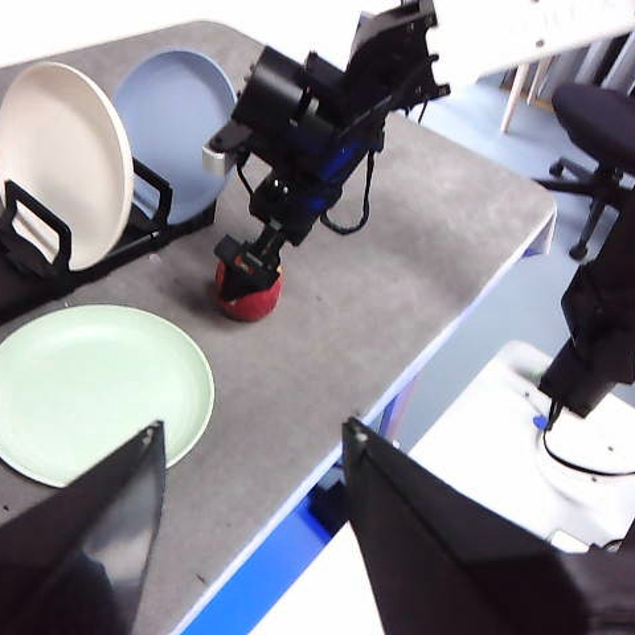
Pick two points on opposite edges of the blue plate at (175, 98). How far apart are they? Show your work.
Real size ≈ 18.1 cm
Opposite edges: (149, 58), (220, 190)
Size in pixels = sqrt((220 - 149)^2 + (190 - 58)^2) = 150 px
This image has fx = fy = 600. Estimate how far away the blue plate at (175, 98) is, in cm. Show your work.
Depth = focal length * real size / size in pixels = 600 * 18.1 / 150 = 72.4 cm
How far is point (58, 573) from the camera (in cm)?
7.7
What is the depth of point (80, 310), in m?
0.582
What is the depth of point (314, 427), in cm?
56.6
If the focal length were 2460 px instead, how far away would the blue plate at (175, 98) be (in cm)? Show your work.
Depth = focal length * real size / size in pixels = 2460 * 18.1 / 150 = 296.8 cm
